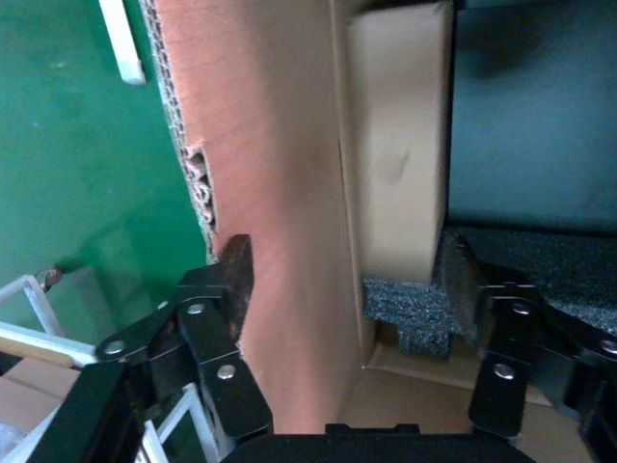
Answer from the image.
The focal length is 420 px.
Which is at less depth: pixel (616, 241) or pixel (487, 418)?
Pixel (487, 418)
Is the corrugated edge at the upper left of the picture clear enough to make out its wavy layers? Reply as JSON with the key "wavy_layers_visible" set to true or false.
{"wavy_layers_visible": true}
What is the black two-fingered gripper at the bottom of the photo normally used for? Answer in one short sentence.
It is used for grasping and holding objects.
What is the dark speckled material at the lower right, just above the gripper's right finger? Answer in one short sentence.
It looks like a piece of black foam packaging.
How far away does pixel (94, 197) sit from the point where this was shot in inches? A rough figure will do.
54 inches
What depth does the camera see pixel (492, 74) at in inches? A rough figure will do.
12 inches
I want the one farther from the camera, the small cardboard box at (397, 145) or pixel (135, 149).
Pixel (135, 149)
